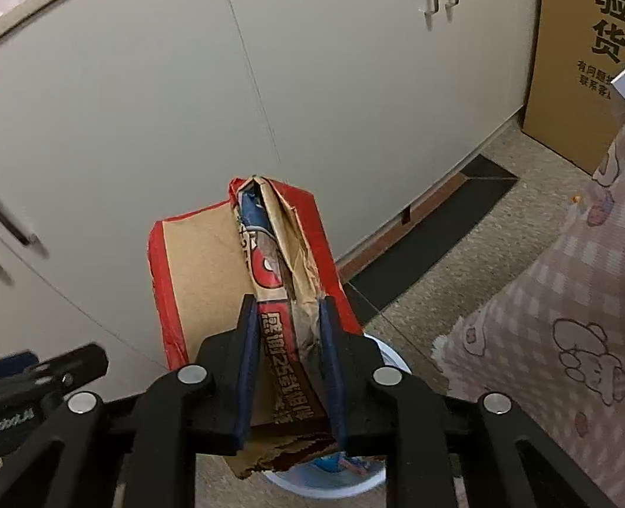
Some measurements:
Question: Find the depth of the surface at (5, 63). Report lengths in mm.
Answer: 213 mm

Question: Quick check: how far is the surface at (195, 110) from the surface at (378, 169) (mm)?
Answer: 404 mm

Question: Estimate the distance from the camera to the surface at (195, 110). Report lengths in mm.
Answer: 388 mm

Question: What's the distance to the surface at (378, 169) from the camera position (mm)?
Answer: 691 mm

